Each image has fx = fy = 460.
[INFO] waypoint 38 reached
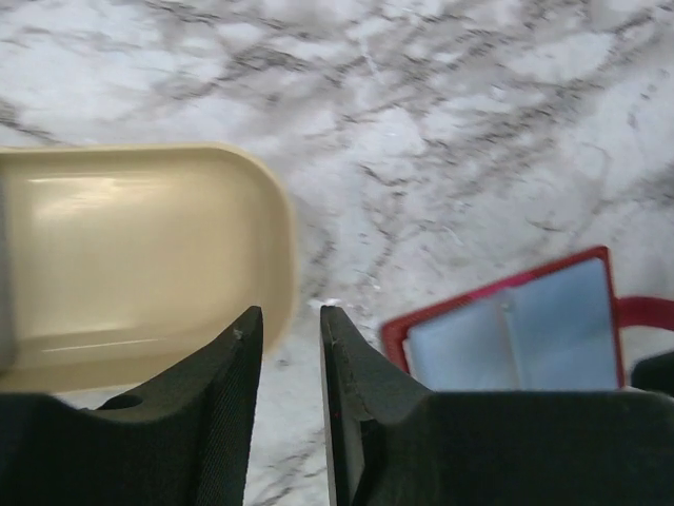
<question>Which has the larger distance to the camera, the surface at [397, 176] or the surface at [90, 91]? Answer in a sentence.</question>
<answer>When the surface at [397, 176] and the surface at [90, 91] are compared by camera distance, the farther is the surface at [397, 176].</answer>
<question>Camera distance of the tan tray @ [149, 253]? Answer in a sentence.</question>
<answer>From the lens, the tan tray @ [149, 253] is about 22.3 cm away.</answer>
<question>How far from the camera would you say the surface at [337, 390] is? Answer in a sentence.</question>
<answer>Measured from the camera, the surface at [337, 390] is 8.6 cm away.</answer>
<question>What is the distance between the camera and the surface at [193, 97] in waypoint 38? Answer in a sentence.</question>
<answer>The distance between the lens and the surface at [193, 97] in waypoint 38 is 22.1 cm.</answer>
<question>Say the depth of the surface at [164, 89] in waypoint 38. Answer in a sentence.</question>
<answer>The range from the camera to the surface at [164, 89] in waypoint 38 is 21.7 cm.</answer>
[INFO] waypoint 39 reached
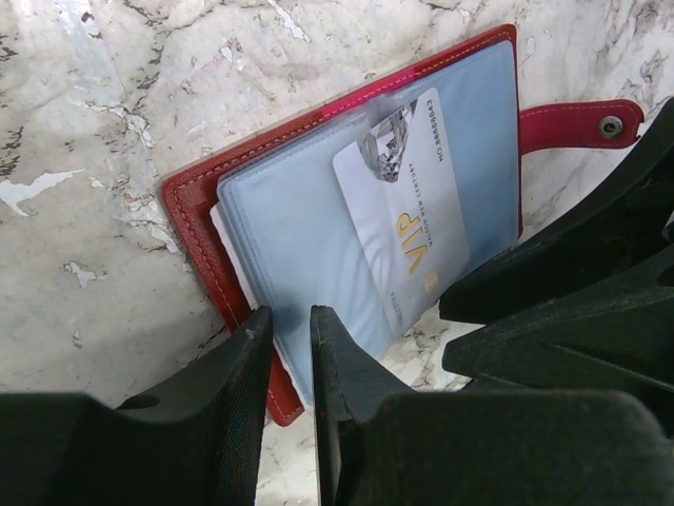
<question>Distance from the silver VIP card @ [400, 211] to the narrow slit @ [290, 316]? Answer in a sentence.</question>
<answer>The distance separating the narrow slit @ [290, 316] and the silver VIP card @ [400, 211] is roughly 5.8 cm.</answer>
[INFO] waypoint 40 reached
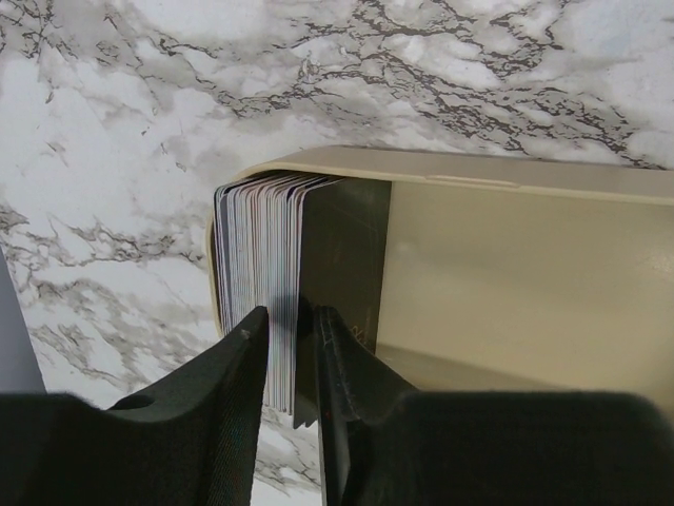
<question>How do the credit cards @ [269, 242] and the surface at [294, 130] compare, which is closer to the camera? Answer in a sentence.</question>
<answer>The nearer to the camera, of the credit cards @ [269, 242] and the surface at [294, 130], is the credit cards @ [269, 242].</answer>
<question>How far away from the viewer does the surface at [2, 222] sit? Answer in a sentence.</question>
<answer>Measured from the camera, the surface at [2, 222] is 29.9 cm away.</answer>
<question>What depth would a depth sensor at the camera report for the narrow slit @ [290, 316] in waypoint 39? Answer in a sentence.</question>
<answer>Looking through the camera, the narrow slit @ [290, 316] in waypoint 39 is about 15.6 cm away.</answer>
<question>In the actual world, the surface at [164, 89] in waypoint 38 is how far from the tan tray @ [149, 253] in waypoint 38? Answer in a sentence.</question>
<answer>The actual distance between the surface at [164, 89] in waypoint 38 and the tan tray @ [149, 253] in waypoint 38 is close to 8.0 cm.</answer>
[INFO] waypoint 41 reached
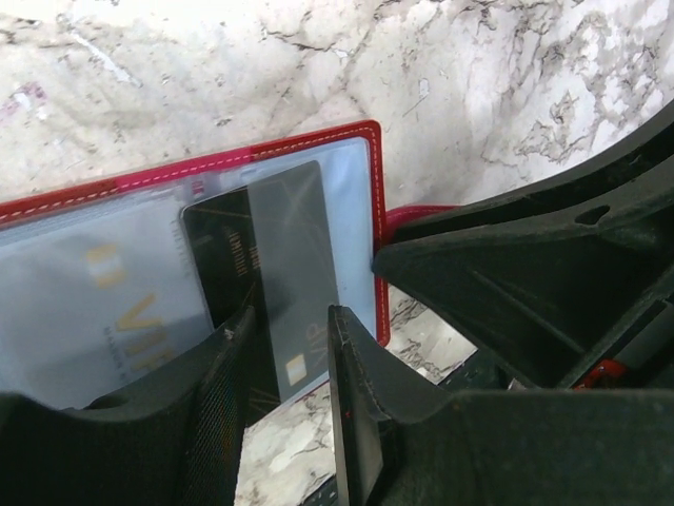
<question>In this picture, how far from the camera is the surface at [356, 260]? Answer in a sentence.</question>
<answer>The surface at [356, 260] is at a depth of 18.5 cm.</answer>
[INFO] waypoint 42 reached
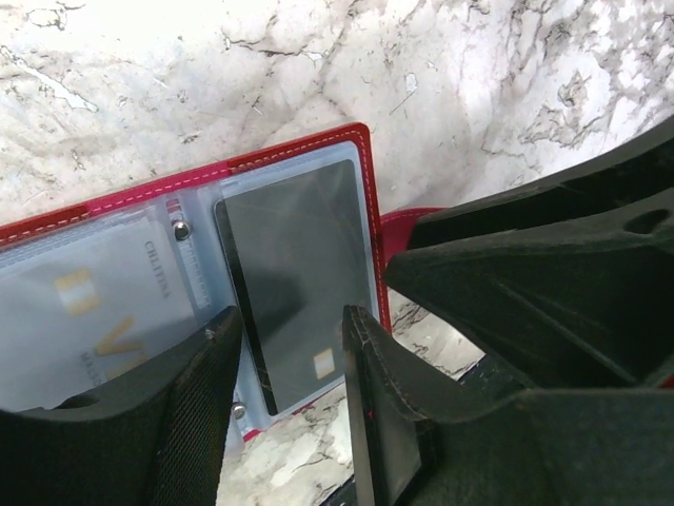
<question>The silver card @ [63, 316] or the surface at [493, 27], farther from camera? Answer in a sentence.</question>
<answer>Ranking the silver card @ [63, 316] and the surface at [493, 27] by depth, the farther comes out as the surface at [493, 27].</answer>
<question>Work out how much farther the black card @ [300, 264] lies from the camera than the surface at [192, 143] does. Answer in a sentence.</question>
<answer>The depth gap between the surface at [192, 143] and the farther black card @ [300, 264] is 2.2 cm.</answer>
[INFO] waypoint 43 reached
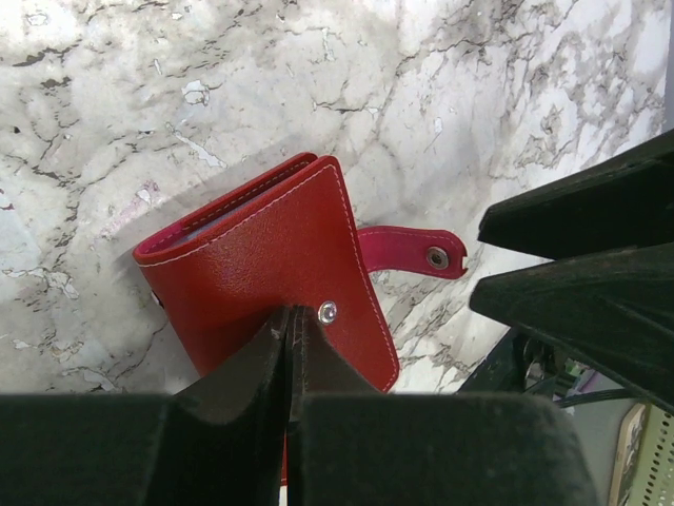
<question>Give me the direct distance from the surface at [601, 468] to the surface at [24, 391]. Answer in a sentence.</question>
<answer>The Euclidean distance from the surface at [601, 468] to the surface at [24, 391] measures 68.6 cm.</answer>
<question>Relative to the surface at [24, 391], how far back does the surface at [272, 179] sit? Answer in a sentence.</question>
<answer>The difference in camera distance, the surface at [272, 179] minus the surface at [24, 391], is 4.1 cm.</answer>
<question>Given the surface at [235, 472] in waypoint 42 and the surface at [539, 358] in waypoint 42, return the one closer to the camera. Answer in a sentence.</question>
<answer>Of the surface at [539, 358] in waypoint 42 and the surface at [235, 472] in waypoint 42, the one nearer the lens is the surface at [539, 358] in waypoint 42.</answer>
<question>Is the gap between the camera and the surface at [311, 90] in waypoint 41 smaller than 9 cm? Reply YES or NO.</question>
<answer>NO</answer>
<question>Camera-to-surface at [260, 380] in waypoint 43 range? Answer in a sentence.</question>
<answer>From where the picture was taken, the surface at [260, 380] in waypoint 43 is about 8.4 cm away.</answer>
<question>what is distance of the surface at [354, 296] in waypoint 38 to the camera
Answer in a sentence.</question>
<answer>The distance between the lens and the surface at [354, 296] in waypoint 38 is 25.8 cm.</answer>
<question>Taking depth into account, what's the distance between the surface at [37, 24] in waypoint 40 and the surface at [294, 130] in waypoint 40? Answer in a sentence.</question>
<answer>The actual distance between the surface at [37, 24] in waypoint 40 and the surface at [294, 130] in waypoint 40 is close to 15.4 cm.</answer>
